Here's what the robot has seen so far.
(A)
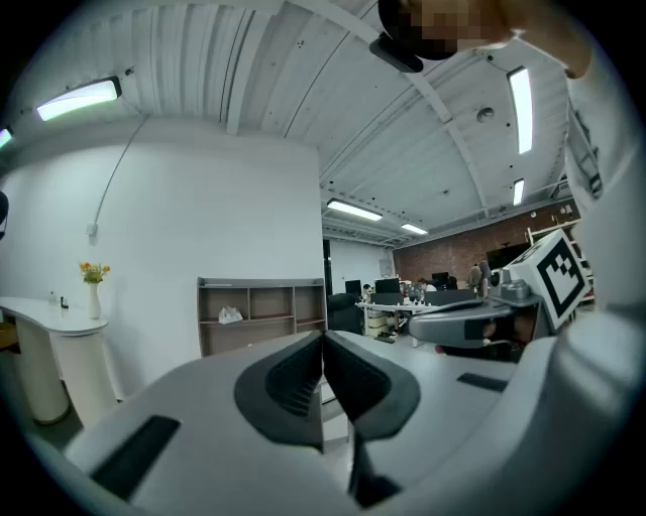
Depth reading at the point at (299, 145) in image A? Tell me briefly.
Estimated at 153 cm.
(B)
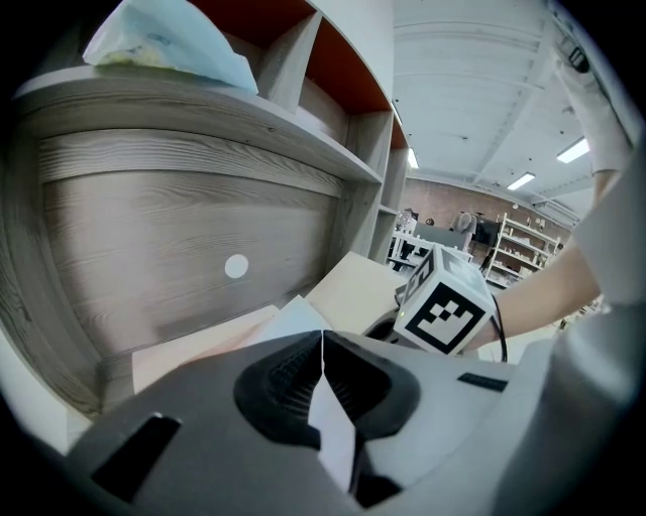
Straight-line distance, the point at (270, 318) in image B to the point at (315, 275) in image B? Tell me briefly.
It's about 27 cm.
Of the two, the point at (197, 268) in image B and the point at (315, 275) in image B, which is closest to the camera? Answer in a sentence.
The point at (197, 268) in image B is closer to the camera.
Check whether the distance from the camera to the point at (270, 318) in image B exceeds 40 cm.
no
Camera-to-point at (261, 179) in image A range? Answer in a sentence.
The point at (261, 179) in image A sits about 122 cm away.
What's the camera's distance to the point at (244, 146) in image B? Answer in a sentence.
The point at (244, 146) in image B sits about 19 cm away.
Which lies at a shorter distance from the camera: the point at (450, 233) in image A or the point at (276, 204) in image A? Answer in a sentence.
The point at (276, 204) in image A is nearer the lens.
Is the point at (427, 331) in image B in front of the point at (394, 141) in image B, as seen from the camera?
yes
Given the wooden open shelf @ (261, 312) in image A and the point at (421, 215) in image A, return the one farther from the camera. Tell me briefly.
My answer is the point at (421, 215) in image A.
